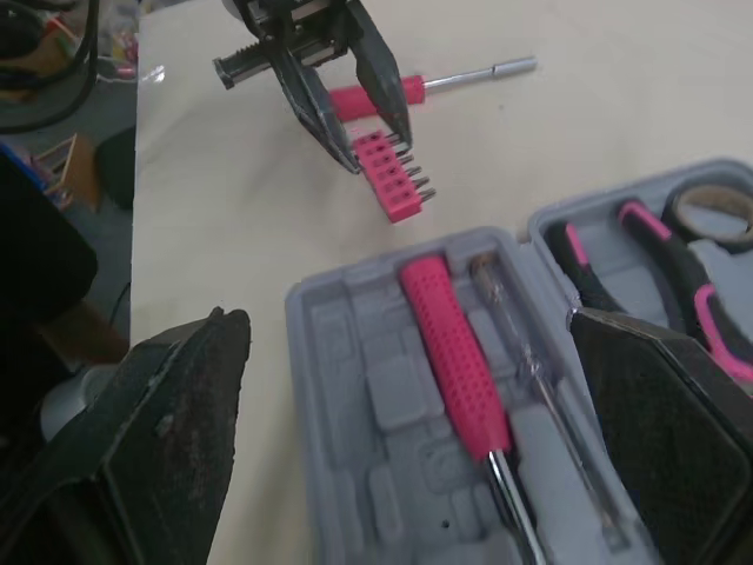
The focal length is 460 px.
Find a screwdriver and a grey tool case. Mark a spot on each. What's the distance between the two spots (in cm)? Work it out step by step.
Screwdriver: pixel (477, 414), depth ≈ 17.7 cm
Grey tool case: pixel (398, 494), depth ≈ 16.8 cm
Offset across the image ≈ 4.1 cm
Depth offset = 17.7 - 16.8 = 0.9 cm
Distance = √(offset across the image² + depth offset²) = √(4.1² + 0.9²) = 4.2 cm
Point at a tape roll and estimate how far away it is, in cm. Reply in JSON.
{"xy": [733, 200], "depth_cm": 22.4}
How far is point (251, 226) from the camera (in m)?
0.30
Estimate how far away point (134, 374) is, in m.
0.06
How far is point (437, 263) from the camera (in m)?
0.23
